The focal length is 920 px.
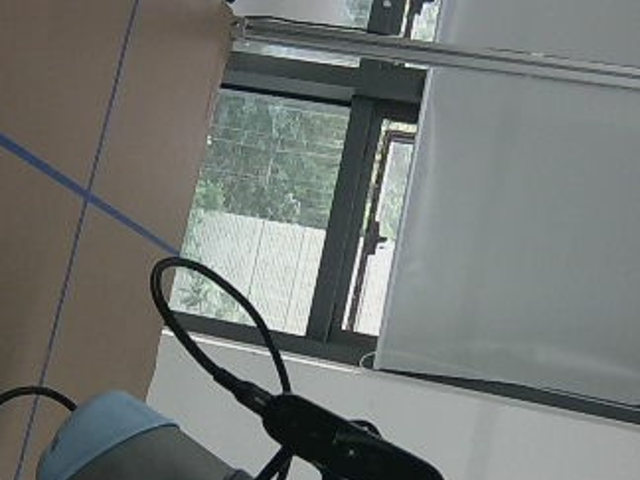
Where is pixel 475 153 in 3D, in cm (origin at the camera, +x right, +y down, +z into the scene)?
(46.0, -25.9, 277.0)

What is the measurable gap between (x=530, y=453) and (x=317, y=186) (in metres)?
1.090

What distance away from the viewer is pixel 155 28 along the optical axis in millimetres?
1173

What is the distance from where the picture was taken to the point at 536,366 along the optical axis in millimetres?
2665

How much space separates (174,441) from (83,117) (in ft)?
1.971

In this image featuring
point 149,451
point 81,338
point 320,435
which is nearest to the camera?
point 320,435

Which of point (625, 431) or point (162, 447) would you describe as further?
point (625, 431)

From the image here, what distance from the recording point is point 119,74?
1.093 metres

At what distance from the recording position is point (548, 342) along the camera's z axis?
8.768 ft

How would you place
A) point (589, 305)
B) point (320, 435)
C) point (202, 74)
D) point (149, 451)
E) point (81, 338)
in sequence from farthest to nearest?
point (589, 305) > point (202, 74) > point (81, 338) > point (149, 451) > point (320, 435)

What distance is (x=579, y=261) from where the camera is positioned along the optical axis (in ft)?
8.855

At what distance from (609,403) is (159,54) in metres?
1.868

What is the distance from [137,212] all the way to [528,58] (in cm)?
64.8

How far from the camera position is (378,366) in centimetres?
270.3

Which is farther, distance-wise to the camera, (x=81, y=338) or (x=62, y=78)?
(x=81, y=338)

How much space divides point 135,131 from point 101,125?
10.8 centimetres

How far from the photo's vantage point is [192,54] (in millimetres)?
1337

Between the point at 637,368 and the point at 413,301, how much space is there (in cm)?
65.0

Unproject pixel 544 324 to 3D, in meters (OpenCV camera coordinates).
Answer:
(0.644, 0.246, 2.681)

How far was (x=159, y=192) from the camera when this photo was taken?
130.2cm

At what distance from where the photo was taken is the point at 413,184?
277.2 centimetres

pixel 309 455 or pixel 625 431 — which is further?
pixel 625 431

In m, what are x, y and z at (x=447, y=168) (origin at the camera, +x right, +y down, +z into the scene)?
(0.379, -0.212, 2.771)
